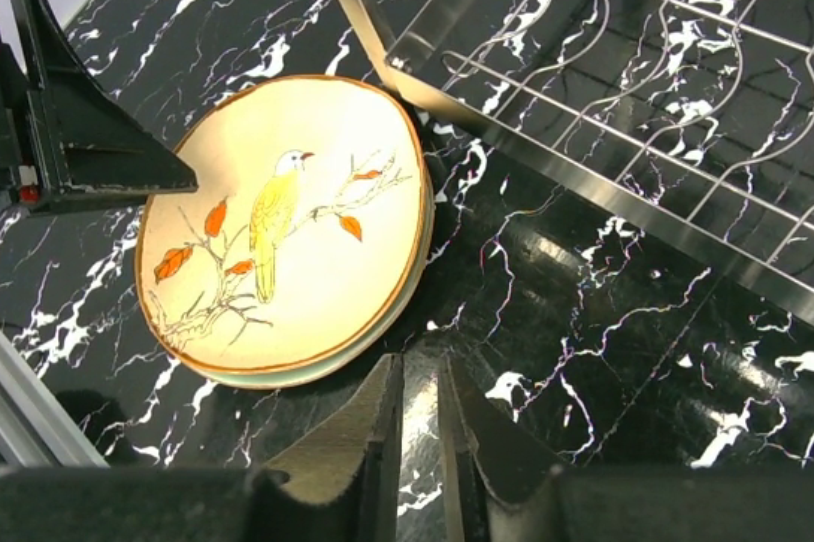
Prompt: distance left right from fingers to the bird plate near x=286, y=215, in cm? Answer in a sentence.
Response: Relative to the jaws, the side-to-side position of the bird plate near x=286, y=215 is 8.6 cm left.

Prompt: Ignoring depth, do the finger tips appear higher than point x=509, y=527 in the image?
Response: Yes.

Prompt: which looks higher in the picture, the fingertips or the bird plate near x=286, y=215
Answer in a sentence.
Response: The bird plate near x=286, y=215 is higher in the picture.

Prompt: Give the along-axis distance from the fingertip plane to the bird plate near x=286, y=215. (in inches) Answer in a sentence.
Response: The forward offset of the bird plate near x=286, y=215 from the gripper's fingertips along the gripper's axis is 7.7 in.

